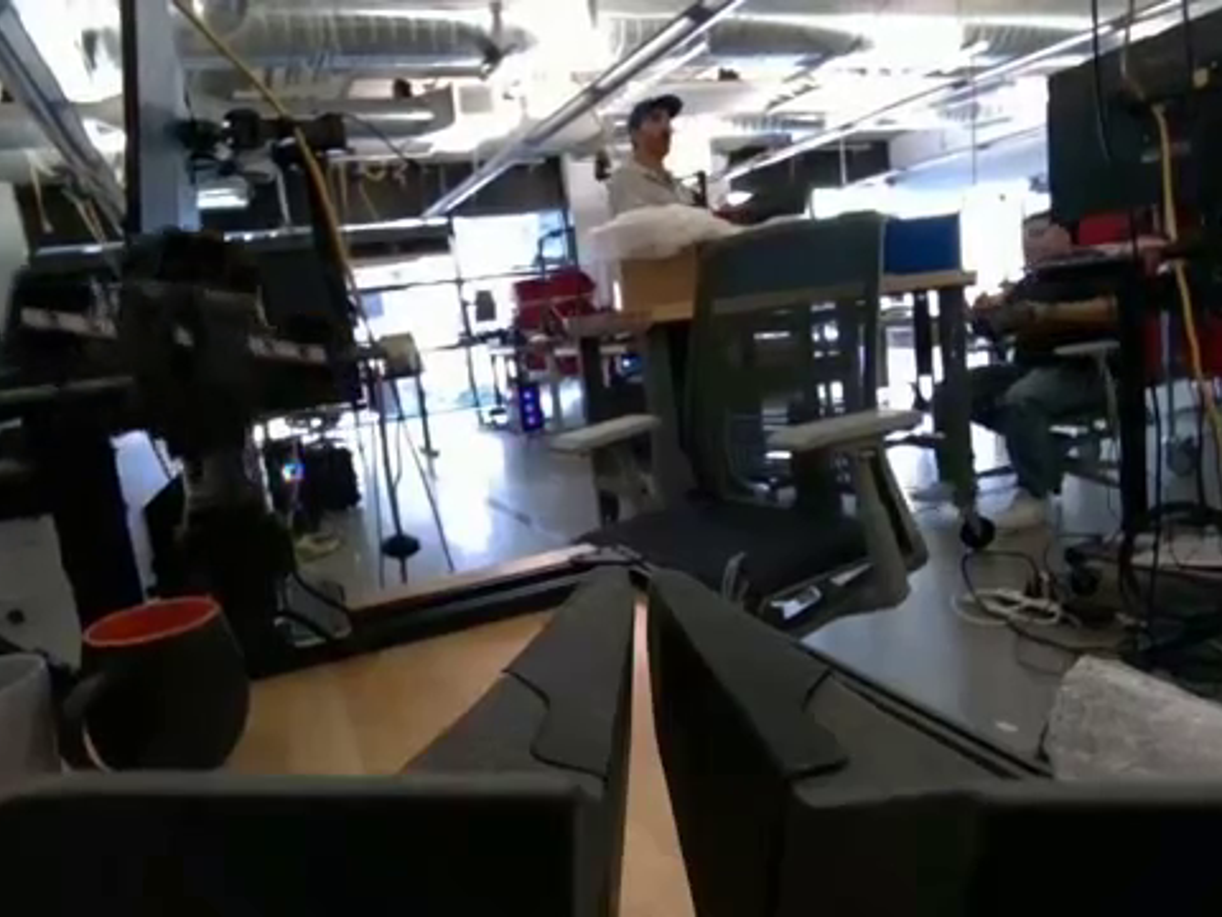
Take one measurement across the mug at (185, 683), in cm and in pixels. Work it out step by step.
Actual size ≈ 11.0 cm
Edge pixels: (77, 683), (248, 683)
Size in the image = 248 - 77 = 171 px
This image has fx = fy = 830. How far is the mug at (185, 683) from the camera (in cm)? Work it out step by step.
Depth = focal length · actual size / size in the image = 830 · 11.0 / 171 = 53.4 cm
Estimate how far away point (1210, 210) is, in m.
1.586
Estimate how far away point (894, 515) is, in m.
1.243
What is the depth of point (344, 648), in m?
0.732
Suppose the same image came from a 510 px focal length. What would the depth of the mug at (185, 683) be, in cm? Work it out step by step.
Depth = focal length · actual size / size in the image = 510 · 11.0 / 171 = 32.8 cm
